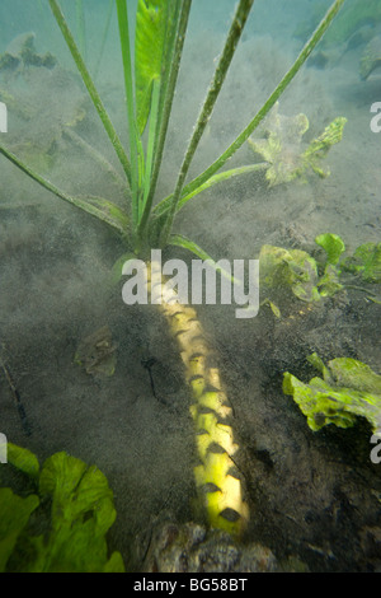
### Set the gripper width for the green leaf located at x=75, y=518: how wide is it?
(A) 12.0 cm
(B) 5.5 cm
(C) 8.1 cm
(A)

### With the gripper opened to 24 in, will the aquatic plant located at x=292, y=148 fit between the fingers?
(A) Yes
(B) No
(A)

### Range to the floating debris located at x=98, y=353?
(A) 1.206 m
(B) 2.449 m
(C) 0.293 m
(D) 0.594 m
(D)

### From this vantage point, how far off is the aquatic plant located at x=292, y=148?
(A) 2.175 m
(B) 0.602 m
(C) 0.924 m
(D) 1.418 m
(C)

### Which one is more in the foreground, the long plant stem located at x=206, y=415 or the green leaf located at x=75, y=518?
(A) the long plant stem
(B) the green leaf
(B)

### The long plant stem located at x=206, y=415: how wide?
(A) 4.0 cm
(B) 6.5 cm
(B)

